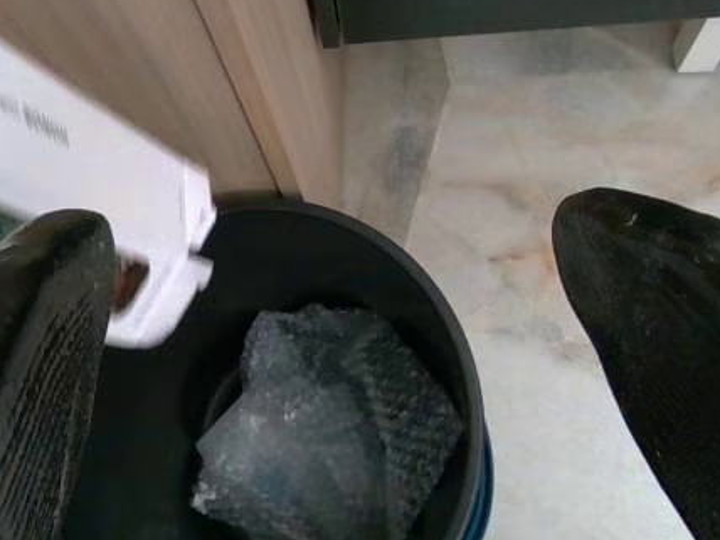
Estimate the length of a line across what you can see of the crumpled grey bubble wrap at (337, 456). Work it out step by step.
Real size ≈ 18.2 cm
Endpoints: (233, 402), (424, 501)
Size in the image = sqrt((424 - 233)^2 + (501 - 402)^2) = 215 px
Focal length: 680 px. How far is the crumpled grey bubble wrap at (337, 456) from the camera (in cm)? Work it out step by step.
Distance = focal length * real size / size in the image = 680 * 18.2 / 215 = 57.6 cm
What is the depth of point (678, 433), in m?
0.075
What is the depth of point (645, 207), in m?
0.084
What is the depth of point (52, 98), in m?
0.270
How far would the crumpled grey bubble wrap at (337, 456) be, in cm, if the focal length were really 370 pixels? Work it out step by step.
Distance = focal length * real size / size in the image = 370 * 18.2 / 215 = 31.3 cm
